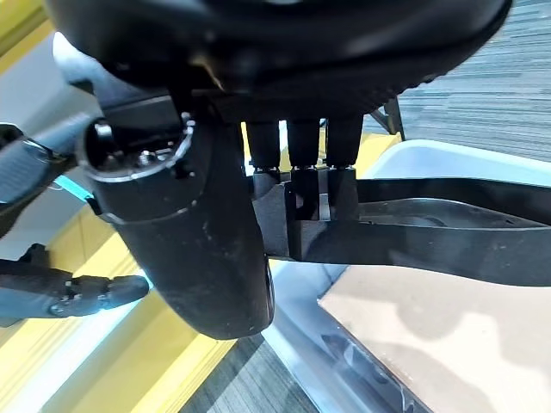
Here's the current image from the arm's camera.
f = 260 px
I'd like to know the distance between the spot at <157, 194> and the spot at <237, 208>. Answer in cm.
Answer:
The direct distance between the spot at <157, 194> and the spot at <237, 208> works out to 2.0 centimeters.
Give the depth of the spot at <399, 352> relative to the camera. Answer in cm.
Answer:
From where the picture was taken, the spot at <399, 352> is about 38.0 centimeters away.
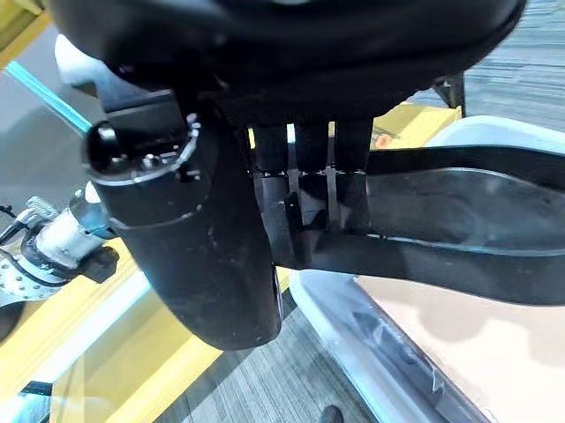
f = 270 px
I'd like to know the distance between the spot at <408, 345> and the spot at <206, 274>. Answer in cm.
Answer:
The direct distance between the spot at <408, 345> and the spot at <206, 274> works out to 42.2 centimeters.
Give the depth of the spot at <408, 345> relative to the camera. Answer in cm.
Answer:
From where the picture was taken, the spot at <408, 345> is about 39.1 centimeters away.
